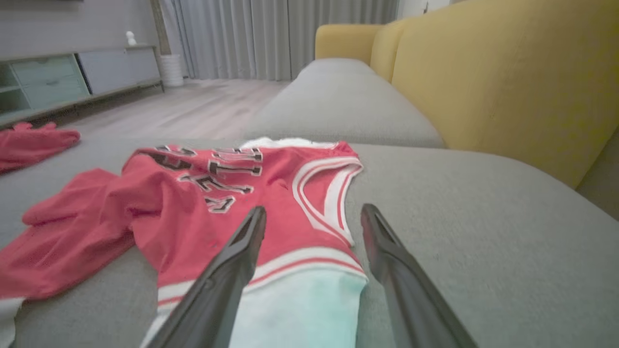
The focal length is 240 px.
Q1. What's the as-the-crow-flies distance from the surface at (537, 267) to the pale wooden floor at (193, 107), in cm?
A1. 248.1

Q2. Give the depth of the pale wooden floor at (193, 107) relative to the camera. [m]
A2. 2.159

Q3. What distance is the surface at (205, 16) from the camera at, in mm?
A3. 3203

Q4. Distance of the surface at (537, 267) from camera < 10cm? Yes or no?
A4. no

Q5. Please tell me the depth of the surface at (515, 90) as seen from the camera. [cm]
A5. 47.6

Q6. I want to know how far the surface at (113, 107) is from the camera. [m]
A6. 2.182

